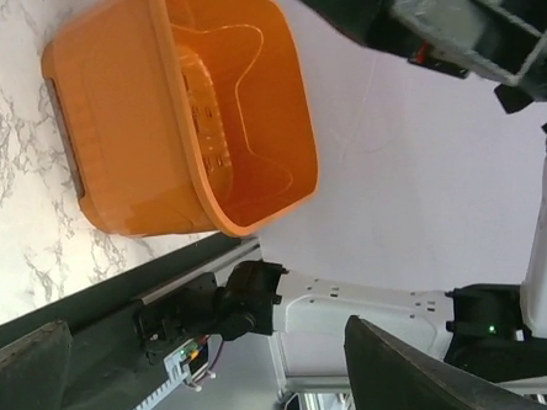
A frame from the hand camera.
Q1. left or right for the orange basket at x=175, y=78
A1. left

Q2. How far is the orange basket at x=175, y=78 in front of your fingers, counting only the direction they point in cm?
A2. 29.9

